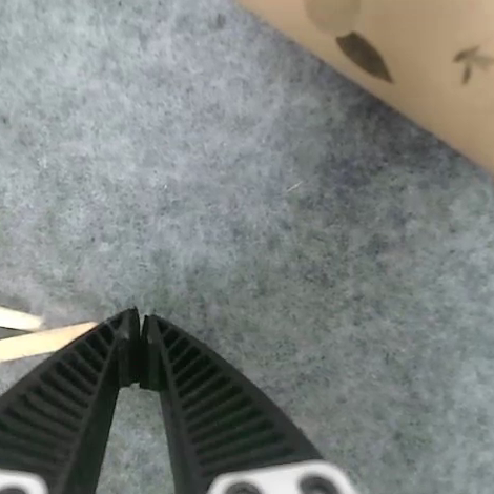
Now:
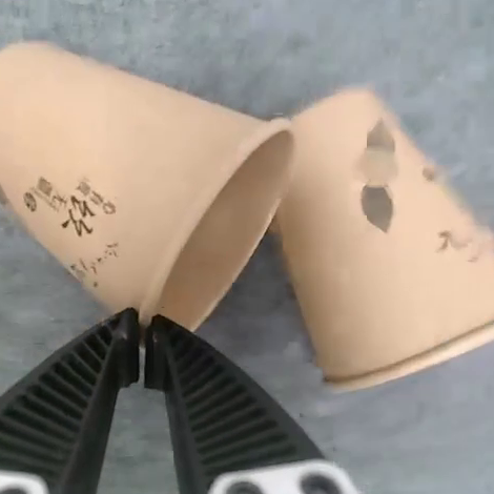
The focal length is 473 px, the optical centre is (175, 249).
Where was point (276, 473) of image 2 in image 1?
on the gripper
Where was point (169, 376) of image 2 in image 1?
on the gripper
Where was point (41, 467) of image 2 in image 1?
on the gripper
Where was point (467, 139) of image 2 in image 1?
out of view
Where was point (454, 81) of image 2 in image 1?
out of view
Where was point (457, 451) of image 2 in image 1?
out of view
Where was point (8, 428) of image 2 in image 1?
on the gripper
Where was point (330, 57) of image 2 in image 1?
out of view
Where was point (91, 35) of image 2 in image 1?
out of view
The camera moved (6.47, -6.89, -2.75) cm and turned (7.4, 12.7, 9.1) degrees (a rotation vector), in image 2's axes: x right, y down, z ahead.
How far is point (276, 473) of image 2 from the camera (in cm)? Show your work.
Same point in image 1: it moves with the camera, so can't triangulate
Depth ≈ 7.5 cm
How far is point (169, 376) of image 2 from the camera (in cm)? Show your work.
Same point in image 1: it moves with the camera, so can't triangulate
Depth ≈ 10.5 cm
